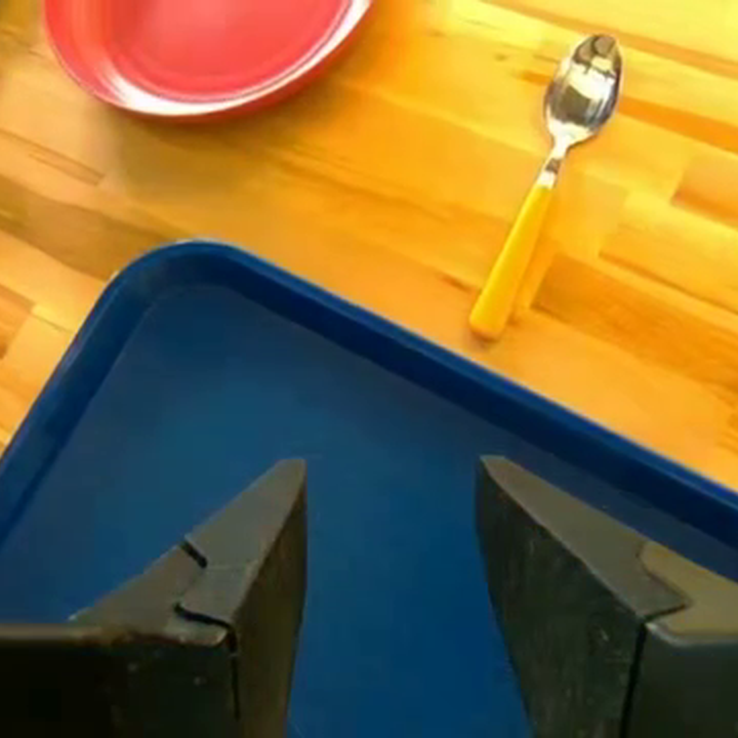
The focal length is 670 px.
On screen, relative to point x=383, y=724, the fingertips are higher.
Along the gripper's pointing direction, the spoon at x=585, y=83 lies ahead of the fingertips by 13 in.
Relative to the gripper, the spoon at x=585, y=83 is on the right.
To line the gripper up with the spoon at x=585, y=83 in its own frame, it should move 5 in to the right and 3 in up.
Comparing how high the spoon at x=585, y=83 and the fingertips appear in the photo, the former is higher.
